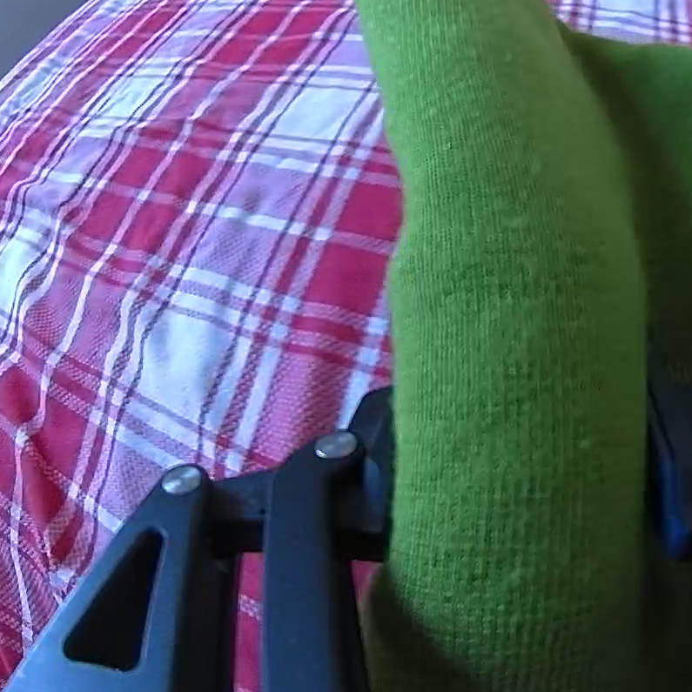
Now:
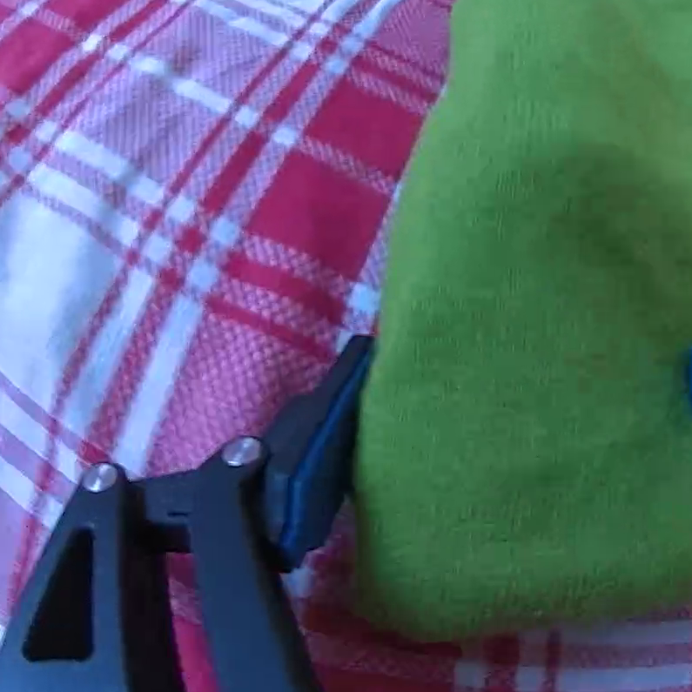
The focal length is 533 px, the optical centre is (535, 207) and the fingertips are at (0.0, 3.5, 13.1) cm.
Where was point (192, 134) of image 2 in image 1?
[264, 249]
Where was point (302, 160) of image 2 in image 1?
[334, 247]
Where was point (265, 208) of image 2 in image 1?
[313, 284]
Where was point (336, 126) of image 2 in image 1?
[355, 217]
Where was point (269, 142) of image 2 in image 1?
[312, 241]
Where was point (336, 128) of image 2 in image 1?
[355, 219]
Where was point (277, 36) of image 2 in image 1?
[310, 166]
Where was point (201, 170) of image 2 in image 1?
[272, 270]
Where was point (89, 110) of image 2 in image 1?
[198, 251]
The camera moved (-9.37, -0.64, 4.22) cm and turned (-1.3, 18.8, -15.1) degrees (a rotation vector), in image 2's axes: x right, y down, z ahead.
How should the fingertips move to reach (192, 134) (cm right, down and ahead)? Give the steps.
Match in image 1: (264, 249)
Lens distortion: significant, but it mostly cancels in the depth
With the camera's turn undone = (264, 249) rotated by (1.3, -18.8, 15.1) degrees = (-11, 127)
Parallax in x = -11 - 192 = -203 px
Pixels from centre = -11 - 535 = -546 px
Depth = (focal length × move right - pixels from centre × move ahead) / parallax = (533 × (-9.37) - (-546) × 4.22) / (-203) = (-4994.21 - (-2304.12)) / (-203) = -2690.09 / (-203) = 13.3 cm
Right of the camera ≈ -10.1 cm
Down from the camera ≈ -2.2 cm
From the fingertips = (right, down, depth) - fingertips = (-10.1, -2.2, 13.3) - (0.0, 3.5, 13.1) = (-10.1, -5.7, 0.2) cm
Between the fingers? no
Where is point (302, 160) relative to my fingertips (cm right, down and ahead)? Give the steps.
Match in image 1: (334, 247)
Lens distortion: significant, but it mostly cancels in the depth
With the camera's turn undone = (334, 247) rotated by (1.3, -18.8, 15.1) degrees = (96, 151)
Parallax in x = 96 - 302 = -206 px
Pixels from centre = 96 - 535 = -439 px
Depth = (focal length × move right - pixels from centre × move ahead) / parallax = (533 × (-9.37) - (-439) × 4.22) / (-206) = (-4994.21 - (-1852.58)) / (-206) = -3141.63 / (-206) = 15.3 cm
Right of the camera ≈ -7.1 cm
Down from the camera ≈ -1.5 cm
From the fingertips = (right, down, depth) - fingertips = (-7.1, -1.5, 15.3) - (0.0, 3.5, 13.1) = (-7.1, -5.0, 2.2) cm
Between the fingers? no
